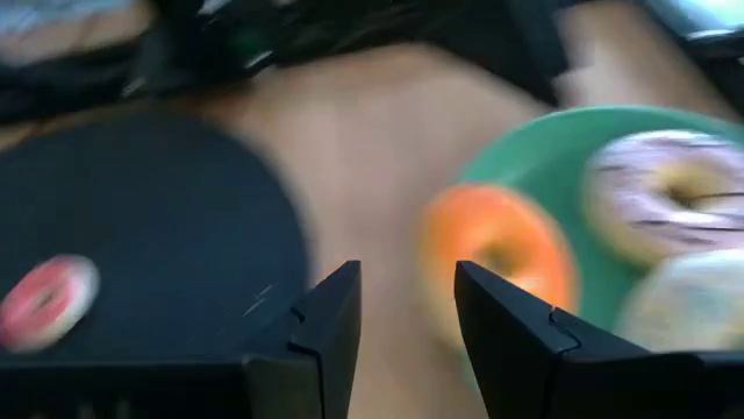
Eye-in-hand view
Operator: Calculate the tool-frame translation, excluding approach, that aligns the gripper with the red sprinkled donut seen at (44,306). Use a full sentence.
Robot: The in-plane displacement from the gripper axis to the red sprinkled donut seen at (44,306) amounts to 20.7 cm left and 7.4 cm down.
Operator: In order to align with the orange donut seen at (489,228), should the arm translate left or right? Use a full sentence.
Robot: To grasp the orange donut seen at (489,228), the jaws have to slide right.
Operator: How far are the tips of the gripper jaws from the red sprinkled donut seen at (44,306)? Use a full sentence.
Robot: The gap from the gripper tips to the red sprinkled donut seen at (44,306) is around 23.8 cm.
